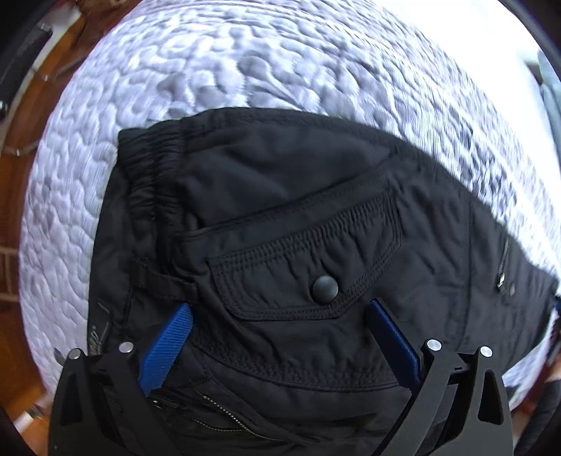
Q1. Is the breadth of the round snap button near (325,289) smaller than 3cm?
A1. Yep.

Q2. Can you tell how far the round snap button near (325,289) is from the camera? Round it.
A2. ~12cm.

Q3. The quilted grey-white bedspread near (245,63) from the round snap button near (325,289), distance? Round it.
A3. ~19cm.

